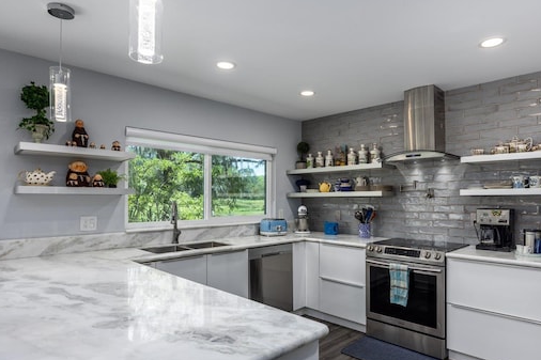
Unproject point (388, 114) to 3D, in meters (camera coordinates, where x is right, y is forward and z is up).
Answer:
(1.32, 3.94, 0.73)

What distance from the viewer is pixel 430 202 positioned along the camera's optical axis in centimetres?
351

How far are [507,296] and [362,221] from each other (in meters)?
1.60

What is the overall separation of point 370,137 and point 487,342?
7.77ft

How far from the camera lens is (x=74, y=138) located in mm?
2920

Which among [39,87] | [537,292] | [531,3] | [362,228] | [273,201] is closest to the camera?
[531,3]

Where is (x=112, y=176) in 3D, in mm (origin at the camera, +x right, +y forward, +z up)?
(-1264, 3009, 22)

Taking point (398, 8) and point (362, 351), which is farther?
point (362, 351)

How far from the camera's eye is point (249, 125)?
429 cm

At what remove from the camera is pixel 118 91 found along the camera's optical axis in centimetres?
328

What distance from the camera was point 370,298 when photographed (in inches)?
129

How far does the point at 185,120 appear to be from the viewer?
3725 millimetres

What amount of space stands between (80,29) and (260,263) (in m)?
2.37

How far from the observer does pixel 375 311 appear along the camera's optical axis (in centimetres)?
323

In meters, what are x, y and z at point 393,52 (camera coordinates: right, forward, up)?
(0.90, 2.57, 0.92)

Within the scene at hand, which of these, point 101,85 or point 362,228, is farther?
point 362,228

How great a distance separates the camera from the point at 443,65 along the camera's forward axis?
2780 millimetres

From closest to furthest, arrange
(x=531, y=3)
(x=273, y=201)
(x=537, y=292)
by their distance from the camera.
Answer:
(x=531, y=3)
(x=537, y=292)
(x=273, y=201)

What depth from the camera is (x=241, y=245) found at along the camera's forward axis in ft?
11.3

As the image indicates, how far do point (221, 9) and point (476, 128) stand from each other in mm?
2506

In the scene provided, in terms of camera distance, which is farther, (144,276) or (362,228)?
(362,228)

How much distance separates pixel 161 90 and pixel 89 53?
0.85 m

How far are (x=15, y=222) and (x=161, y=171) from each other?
1265mm
